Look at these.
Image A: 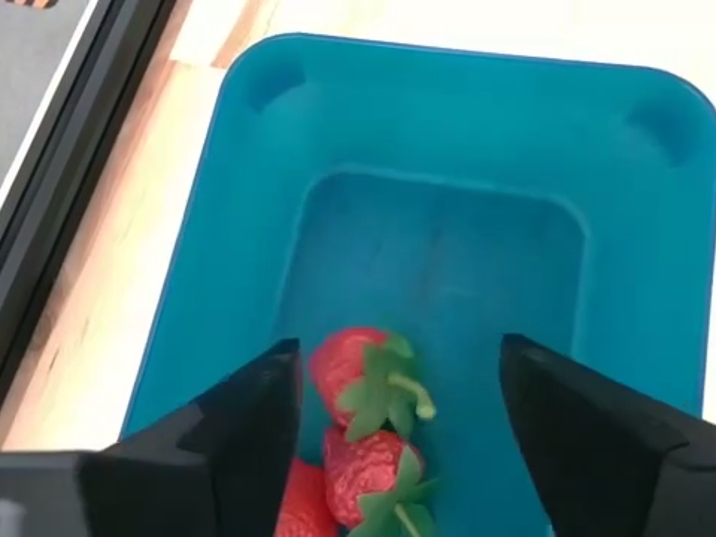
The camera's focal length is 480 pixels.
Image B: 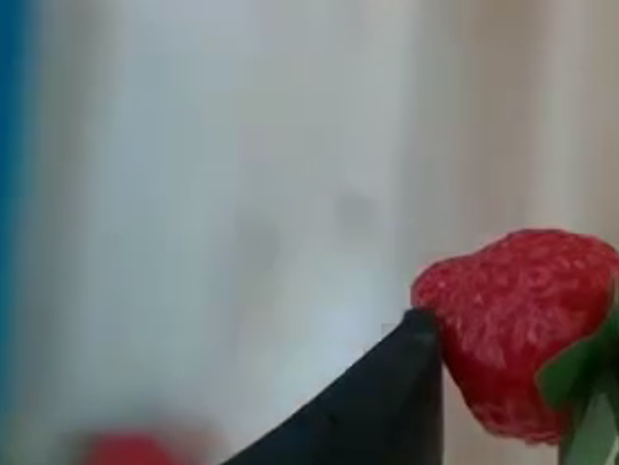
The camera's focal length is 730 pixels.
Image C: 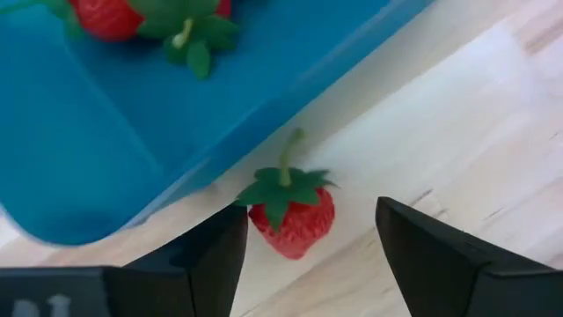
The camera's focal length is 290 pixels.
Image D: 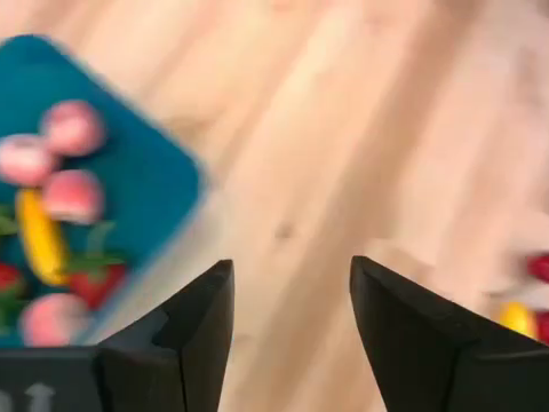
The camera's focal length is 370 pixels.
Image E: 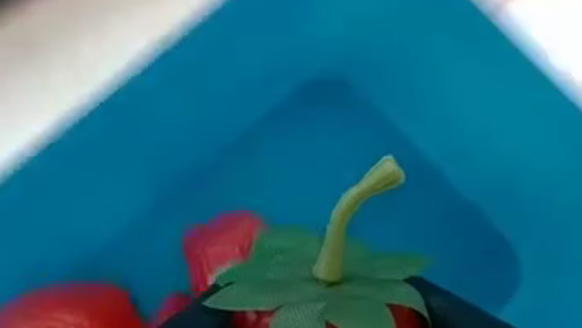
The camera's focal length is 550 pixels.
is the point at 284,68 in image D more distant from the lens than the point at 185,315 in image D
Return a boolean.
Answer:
true
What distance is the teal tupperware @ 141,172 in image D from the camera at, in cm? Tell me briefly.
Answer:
It's 23.6cm away.
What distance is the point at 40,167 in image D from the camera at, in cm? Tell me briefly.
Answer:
That's 20.3cm.
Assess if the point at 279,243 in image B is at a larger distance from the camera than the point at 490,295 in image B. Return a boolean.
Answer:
true
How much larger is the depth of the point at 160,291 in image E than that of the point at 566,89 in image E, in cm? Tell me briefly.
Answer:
The point at 160,291 in image E is farther by 3.7cm.
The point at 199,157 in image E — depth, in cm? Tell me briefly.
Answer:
Somewhere near 18.3cm.
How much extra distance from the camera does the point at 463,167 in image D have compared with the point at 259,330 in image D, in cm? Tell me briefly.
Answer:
It's 4.5cm farther away.
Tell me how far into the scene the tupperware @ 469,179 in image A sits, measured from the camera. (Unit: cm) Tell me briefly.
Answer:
About 18.1cm from the camera.
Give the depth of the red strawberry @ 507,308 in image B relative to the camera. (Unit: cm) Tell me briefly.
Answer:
9.6cm.
